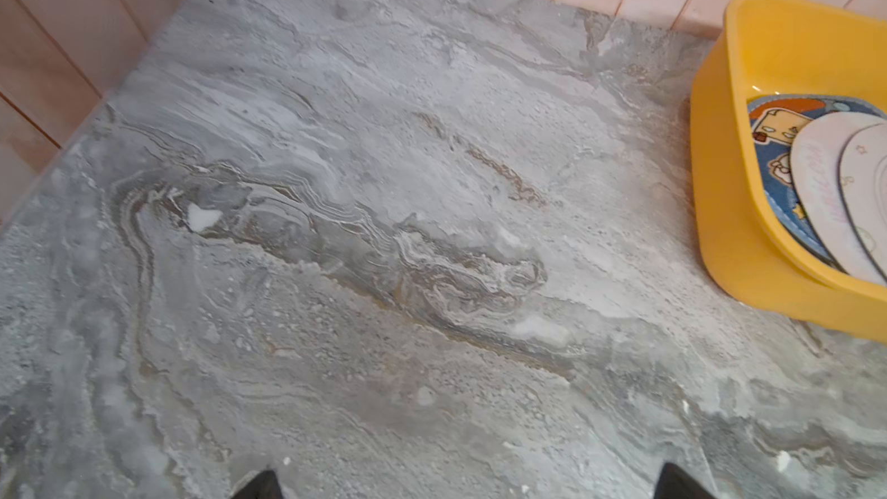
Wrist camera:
Say whether the coaster at (820,143) is less than 0.87 meters from the pincer tips. Reply YES or NO.
Answer: YES
Where is the yellow plastic storage box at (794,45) relative to my fingertips, in my own frame? Round it.
Answer: Right by 0.28 meters, then up by 0.10 meters, then forward by 0.31 meters
